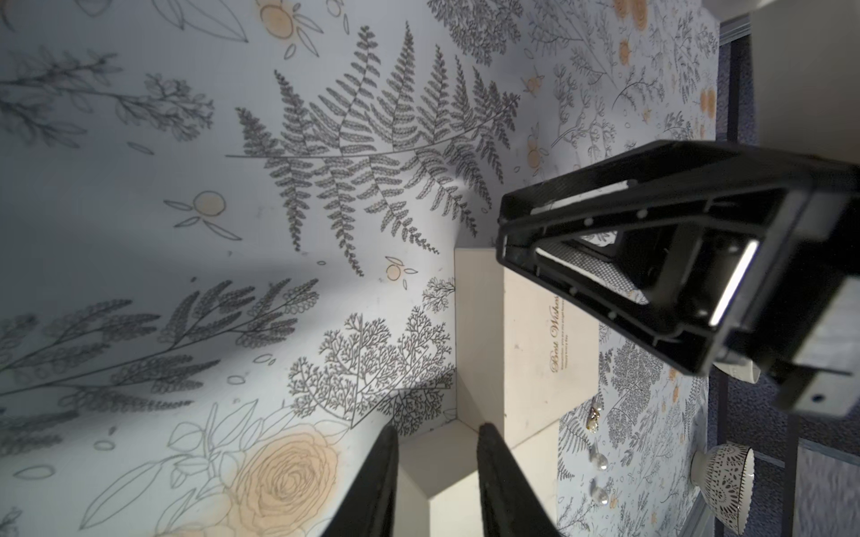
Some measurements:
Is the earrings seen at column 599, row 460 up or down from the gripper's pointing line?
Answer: It's down in the gripper's frame.
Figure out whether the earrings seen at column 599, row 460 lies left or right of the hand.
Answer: Going by the photo, right.
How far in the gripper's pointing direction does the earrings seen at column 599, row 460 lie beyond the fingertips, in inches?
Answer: It's 4.2 inches.
